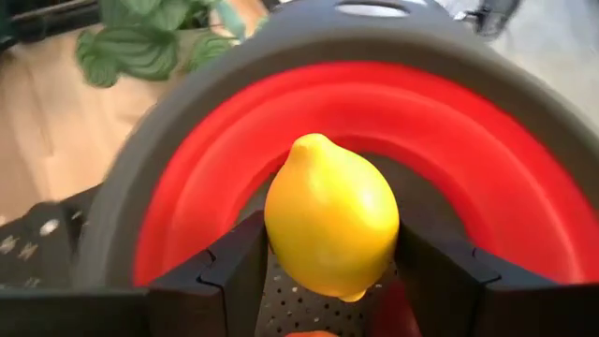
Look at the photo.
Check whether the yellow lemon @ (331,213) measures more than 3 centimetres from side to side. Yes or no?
yes
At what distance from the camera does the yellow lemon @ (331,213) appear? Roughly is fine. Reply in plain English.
Approximately 8 centimetres.
